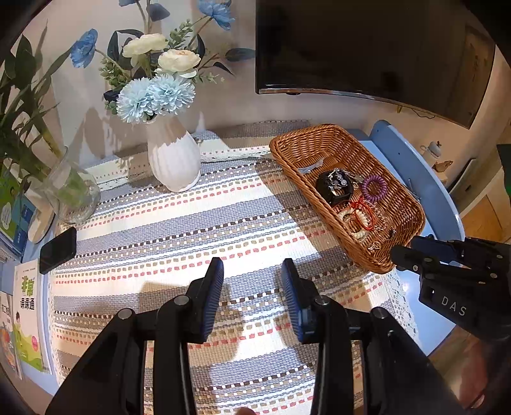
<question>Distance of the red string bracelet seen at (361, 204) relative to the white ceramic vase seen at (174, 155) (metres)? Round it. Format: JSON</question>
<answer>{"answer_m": 0.31}</answer>
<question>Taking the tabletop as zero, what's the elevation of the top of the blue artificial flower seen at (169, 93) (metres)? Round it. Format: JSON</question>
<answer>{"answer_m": 0.22}</answer>
